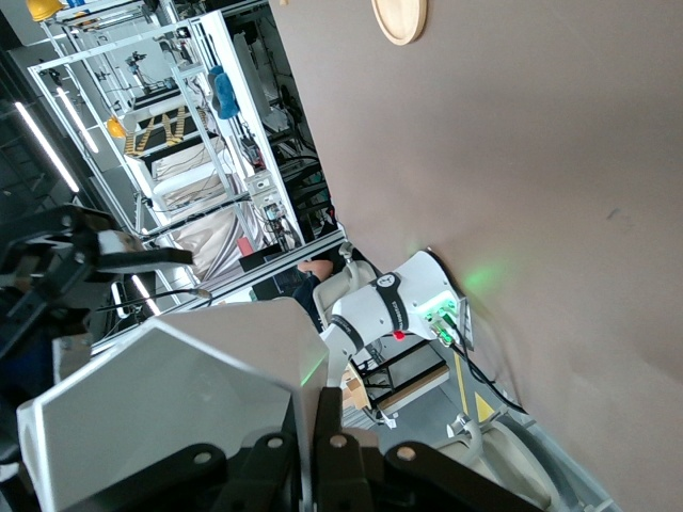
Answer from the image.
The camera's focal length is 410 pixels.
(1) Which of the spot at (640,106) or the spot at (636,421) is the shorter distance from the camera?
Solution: The spot at (640,106).
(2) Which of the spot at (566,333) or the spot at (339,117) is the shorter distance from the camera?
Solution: The spot at (566,333).
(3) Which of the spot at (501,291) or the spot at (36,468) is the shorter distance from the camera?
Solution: The spot at (36,468).
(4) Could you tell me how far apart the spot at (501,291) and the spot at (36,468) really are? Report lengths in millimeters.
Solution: Roughly 692 millimeters.
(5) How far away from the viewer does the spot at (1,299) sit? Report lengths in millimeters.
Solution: It's about 273 millimeters away.
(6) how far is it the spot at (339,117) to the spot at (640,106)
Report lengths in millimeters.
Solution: Just about 826 millimeters.
